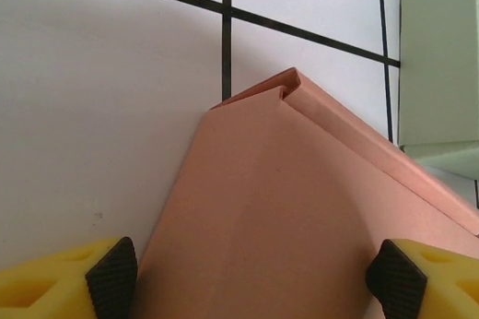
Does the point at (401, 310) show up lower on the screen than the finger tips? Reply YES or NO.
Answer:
YES
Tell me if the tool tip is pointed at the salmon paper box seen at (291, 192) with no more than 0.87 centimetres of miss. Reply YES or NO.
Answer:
NO
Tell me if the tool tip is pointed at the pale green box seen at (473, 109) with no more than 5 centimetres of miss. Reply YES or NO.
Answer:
NO
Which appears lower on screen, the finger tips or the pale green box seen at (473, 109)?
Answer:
the finger tips
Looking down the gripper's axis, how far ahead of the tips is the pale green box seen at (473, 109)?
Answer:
7.8 centimetres
